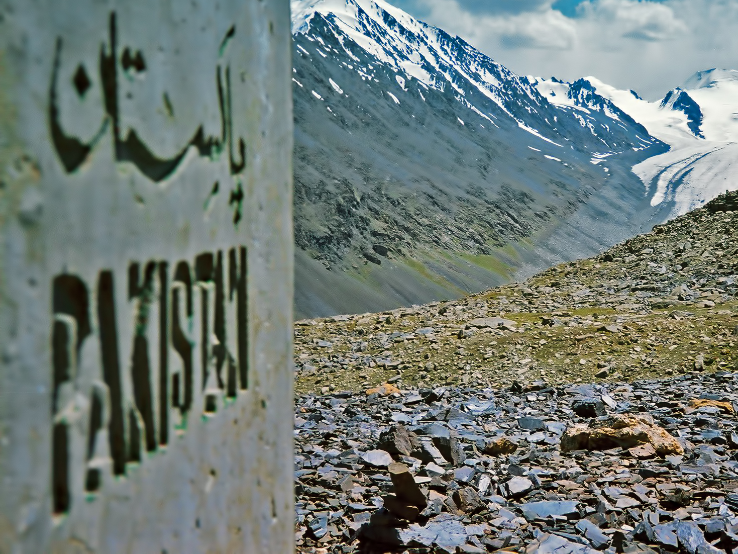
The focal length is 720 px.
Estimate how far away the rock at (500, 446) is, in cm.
659.0
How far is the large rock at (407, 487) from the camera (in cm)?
471.5
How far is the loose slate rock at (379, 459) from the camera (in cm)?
610.5
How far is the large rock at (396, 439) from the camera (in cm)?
628.5
